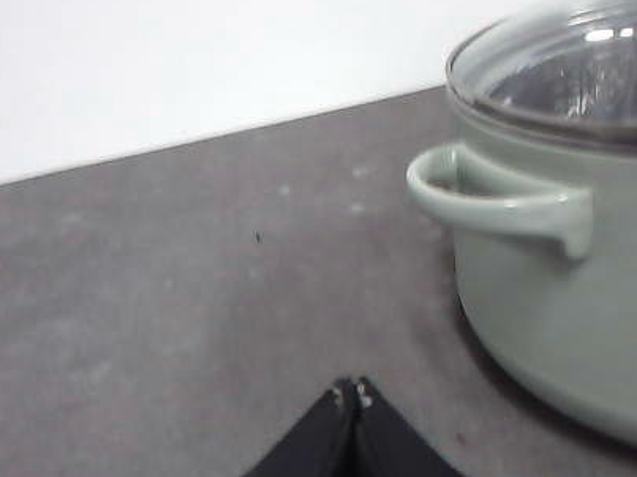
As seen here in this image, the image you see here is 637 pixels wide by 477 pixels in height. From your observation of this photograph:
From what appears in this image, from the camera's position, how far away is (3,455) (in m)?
0.36

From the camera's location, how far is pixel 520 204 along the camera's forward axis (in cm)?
22.5

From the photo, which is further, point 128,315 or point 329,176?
point 329,176

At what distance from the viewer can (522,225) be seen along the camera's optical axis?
0.23 metres

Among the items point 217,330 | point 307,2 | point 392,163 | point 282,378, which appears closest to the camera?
point 282,378

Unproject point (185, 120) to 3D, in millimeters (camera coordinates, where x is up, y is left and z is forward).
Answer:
(125, 141, 775)

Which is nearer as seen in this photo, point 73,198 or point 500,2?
point 73,198

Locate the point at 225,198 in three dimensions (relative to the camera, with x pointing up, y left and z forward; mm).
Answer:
(34, 78, 605)

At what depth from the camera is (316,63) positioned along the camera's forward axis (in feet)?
2.54

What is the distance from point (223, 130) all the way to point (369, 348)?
18.23 inches

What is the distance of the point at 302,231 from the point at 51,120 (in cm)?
36.7

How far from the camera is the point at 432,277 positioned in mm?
427

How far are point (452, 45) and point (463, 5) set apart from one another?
0.139ft

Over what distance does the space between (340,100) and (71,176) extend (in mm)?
293

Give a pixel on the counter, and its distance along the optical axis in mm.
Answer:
[103,337], 444 mm

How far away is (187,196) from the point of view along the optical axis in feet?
2.06

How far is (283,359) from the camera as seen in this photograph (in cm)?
38.5

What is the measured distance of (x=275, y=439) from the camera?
0.33m
